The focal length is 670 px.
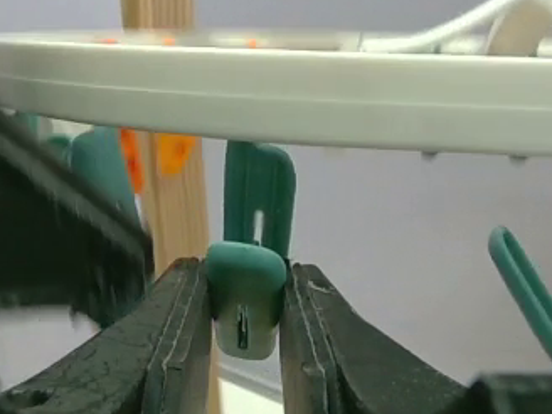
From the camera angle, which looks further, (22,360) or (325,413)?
(22,360)

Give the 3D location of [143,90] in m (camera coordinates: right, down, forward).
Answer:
(-0.026, -0.023, 0.128)

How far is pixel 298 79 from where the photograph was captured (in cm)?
11.7

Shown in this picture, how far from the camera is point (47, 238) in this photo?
13.1 centimetres

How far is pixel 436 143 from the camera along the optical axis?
0.380 ft

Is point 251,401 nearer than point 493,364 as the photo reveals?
No

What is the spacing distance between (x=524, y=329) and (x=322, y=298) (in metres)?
0.546

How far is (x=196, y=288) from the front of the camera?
0.122m

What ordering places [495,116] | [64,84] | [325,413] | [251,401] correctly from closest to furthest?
[325,413] < [495,116] < [64,84] < [251,401]

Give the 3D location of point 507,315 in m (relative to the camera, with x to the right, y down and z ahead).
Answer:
(0.211, 0.099, 0.614)

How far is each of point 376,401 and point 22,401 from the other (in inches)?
1.49

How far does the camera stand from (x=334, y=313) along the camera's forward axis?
0.348 feet

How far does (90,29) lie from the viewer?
705 millimetres

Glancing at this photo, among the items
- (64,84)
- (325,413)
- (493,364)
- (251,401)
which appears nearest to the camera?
(325,413)

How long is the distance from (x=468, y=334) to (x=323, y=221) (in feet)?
0.602

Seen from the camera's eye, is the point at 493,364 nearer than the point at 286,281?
No

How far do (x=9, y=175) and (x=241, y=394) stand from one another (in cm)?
71.2

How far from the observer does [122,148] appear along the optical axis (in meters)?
0.170

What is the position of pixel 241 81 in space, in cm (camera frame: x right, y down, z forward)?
(-0.6, -2.3, 11.9)

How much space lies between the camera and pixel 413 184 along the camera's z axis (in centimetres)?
63.4

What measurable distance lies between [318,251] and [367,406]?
2.174ft

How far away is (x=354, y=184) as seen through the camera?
0.676 meters

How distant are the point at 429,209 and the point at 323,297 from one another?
0.534 meters
